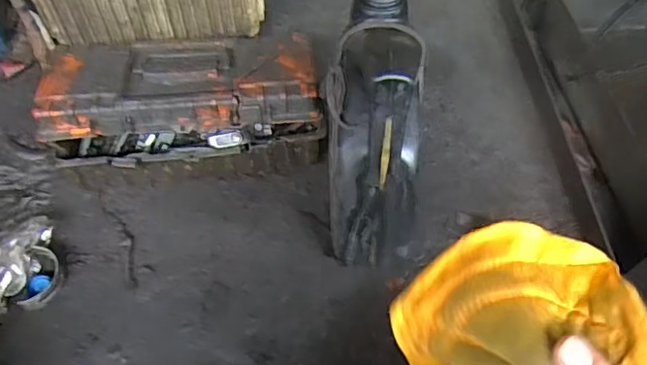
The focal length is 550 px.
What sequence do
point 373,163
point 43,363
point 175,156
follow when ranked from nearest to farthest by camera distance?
point 373,163 < point 43,363 < point 175,156

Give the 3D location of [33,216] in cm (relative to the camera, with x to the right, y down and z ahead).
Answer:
(-40.4, 5.0, 81.0)

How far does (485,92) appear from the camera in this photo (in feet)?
3.143

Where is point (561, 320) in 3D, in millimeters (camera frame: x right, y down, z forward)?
(114, 66, 254)

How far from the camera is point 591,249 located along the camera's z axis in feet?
0.863

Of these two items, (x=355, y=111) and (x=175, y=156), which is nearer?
(x=355, y=111)

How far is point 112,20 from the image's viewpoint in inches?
35.72

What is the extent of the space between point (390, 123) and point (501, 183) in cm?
37.0

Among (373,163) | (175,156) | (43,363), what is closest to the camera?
(373,163)

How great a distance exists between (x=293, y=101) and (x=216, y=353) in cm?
34.9

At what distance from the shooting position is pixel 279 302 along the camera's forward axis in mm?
746

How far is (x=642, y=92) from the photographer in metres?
0.897

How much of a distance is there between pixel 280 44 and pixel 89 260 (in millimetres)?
410

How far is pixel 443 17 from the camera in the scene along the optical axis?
1091 millimetres

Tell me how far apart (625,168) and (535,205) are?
0.134 metres

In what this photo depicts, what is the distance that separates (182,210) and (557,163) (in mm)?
586

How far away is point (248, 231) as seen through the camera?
814 millimetres

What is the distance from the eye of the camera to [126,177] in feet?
2.849

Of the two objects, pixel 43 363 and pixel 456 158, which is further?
pixel 456 158

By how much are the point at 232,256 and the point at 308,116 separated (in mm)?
225

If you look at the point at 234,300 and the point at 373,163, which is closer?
the point at 373,163

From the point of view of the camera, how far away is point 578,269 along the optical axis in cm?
26.2

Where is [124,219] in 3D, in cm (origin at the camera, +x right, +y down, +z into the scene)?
(-28.7, 5.6, 83.0)
